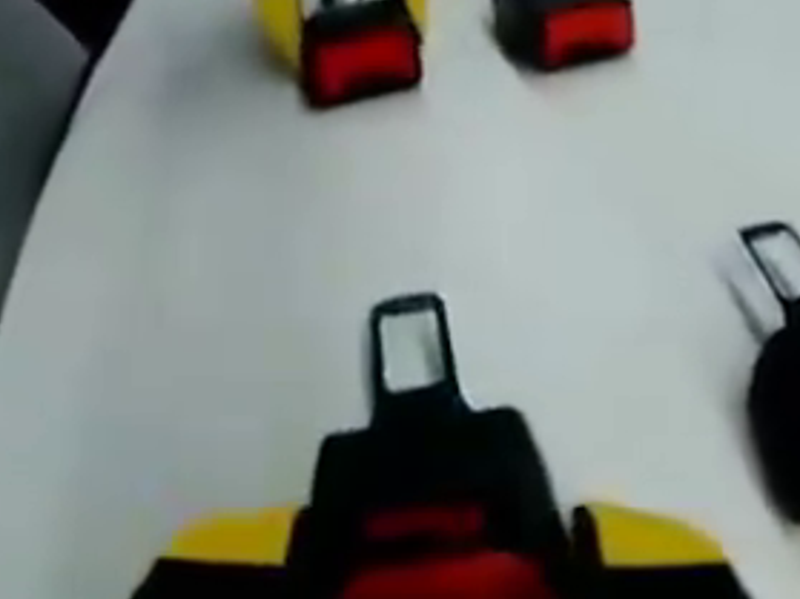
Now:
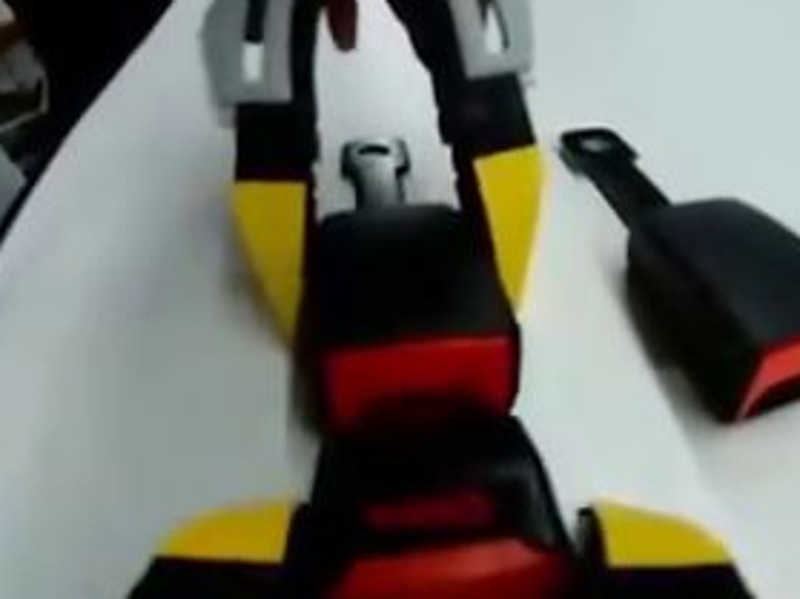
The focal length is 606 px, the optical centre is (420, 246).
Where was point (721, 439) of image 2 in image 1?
[544, 82]
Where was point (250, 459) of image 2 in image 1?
[272, 121]
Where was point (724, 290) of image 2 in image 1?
out of view
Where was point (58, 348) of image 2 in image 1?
[144, 112]
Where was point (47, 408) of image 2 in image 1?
[142, 135]
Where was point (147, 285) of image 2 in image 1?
[199, 73]
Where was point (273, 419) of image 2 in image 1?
[284, 105]
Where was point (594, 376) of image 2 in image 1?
[468, 63]
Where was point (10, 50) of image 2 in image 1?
hidden
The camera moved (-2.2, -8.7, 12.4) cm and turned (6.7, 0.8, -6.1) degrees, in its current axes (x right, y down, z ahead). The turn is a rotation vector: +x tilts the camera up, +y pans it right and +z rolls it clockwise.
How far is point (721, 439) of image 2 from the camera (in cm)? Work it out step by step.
In image 1: (544, 82)
Lens distortion: too large to triangulate
Depth ≈ 14.0 cm
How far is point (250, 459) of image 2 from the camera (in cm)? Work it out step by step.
In image 1: (272, 121)
Lens distortion: too large to triangulate
Depth ≈ 14.5 cm
